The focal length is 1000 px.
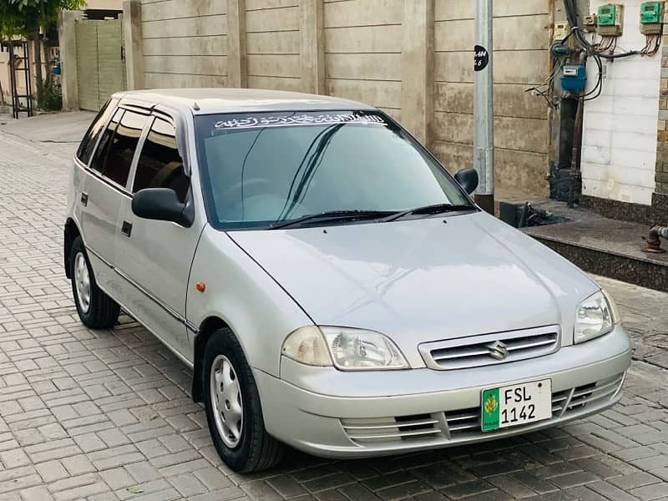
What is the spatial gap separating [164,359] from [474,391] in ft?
9.37

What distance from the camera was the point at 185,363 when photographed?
5.12 meters

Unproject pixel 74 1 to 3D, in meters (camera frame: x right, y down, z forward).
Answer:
(-7.34, -7.05, 28.28)

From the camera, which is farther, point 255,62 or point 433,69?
point 255,62

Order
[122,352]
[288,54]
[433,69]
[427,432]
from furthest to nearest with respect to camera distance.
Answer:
[288,54], [433,69], [122,352], [427,432]

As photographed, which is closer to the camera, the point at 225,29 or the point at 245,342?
the point at 245,342

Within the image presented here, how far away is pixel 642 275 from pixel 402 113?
6.32 metres

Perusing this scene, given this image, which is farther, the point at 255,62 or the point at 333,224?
the point at 255,62

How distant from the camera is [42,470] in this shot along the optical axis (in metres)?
4.68

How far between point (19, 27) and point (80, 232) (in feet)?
73.8

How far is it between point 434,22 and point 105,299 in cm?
757

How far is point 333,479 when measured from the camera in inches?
179

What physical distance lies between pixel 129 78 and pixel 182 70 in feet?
10.4

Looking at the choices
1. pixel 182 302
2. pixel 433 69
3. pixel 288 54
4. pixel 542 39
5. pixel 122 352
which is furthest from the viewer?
pixel 288 54

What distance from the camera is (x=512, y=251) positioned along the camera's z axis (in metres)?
4.91

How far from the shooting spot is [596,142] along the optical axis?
9.96m

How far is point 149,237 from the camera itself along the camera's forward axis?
5.52 meters

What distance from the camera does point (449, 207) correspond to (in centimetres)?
543

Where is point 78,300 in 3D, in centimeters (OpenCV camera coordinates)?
(-184, 36, 720)

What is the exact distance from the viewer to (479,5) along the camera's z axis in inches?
335

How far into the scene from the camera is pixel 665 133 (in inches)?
352

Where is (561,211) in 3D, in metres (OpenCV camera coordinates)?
(2.30, -0.39, 10.10)

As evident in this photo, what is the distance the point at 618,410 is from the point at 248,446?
2.17m
